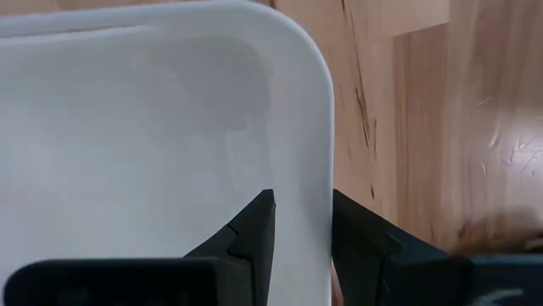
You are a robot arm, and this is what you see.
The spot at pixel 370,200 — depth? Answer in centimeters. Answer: 19.1 centimeters
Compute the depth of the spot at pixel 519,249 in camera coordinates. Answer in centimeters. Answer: 23.6 centimeters
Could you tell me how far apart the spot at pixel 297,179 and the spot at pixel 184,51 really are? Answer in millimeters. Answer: 96 millimeters
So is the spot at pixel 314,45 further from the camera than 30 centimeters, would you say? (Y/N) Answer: N
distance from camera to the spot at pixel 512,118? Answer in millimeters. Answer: 179 millimeters
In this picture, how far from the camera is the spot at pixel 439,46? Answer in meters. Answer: 0.152 meters
